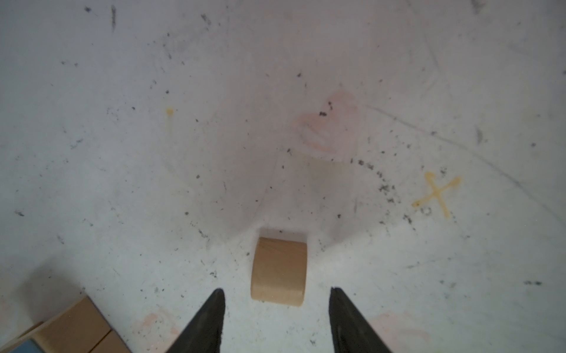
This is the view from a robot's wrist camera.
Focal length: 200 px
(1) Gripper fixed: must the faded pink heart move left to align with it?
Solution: yep
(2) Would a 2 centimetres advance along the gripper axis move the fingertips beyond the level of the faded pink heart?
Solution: nope
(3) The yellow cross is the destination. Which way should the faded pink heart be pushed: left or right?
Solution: right
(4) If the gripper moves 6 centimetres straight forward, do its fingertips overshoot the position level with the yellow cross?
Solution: yep
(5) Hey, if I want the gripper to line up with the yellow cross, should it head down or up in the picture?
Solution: up
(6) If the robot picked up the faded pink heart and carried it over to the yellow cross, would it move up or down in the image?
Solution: down
